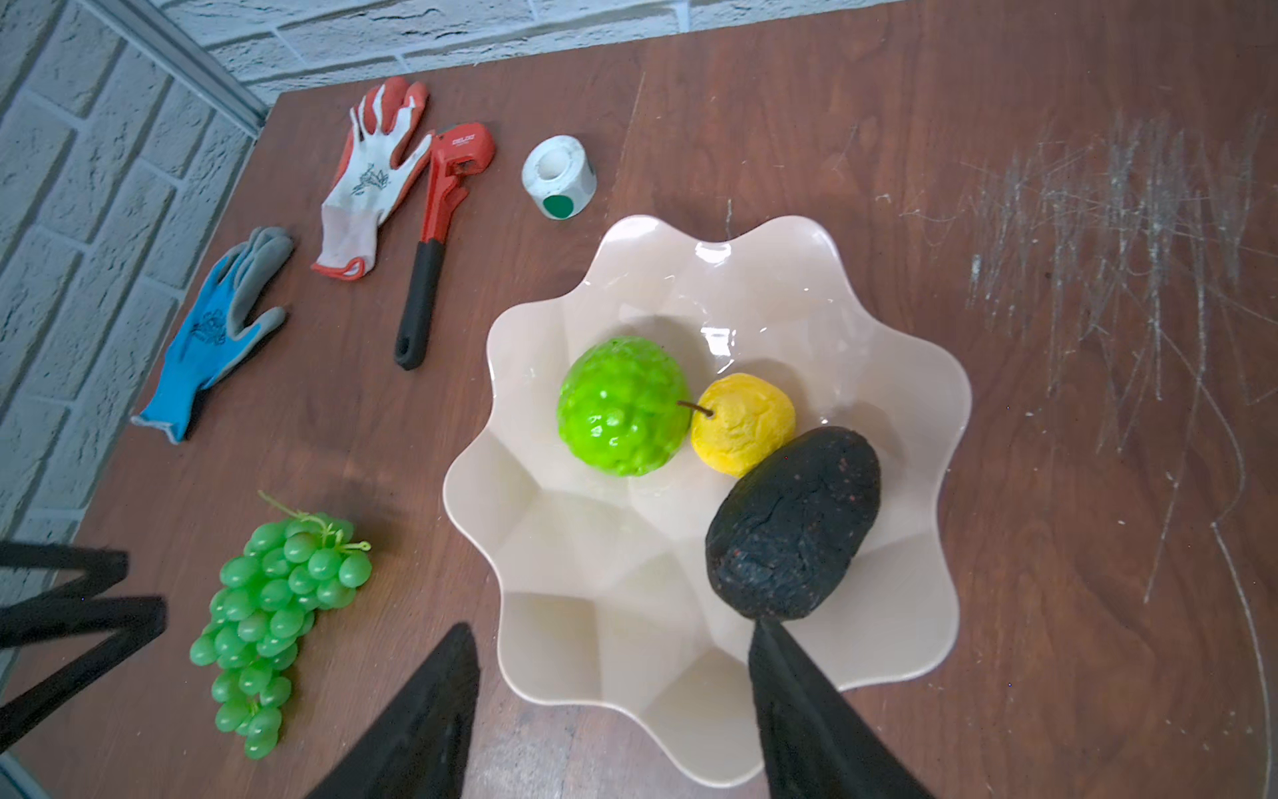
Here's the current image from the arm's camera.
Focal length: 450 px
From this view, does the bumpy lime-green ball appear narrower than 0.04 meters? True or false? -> False
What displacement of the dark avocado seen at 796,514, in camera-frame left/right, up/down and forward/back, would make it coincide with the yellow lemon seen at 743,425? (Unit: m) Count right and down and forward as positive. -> (-0.013, -0.032, 0.032)
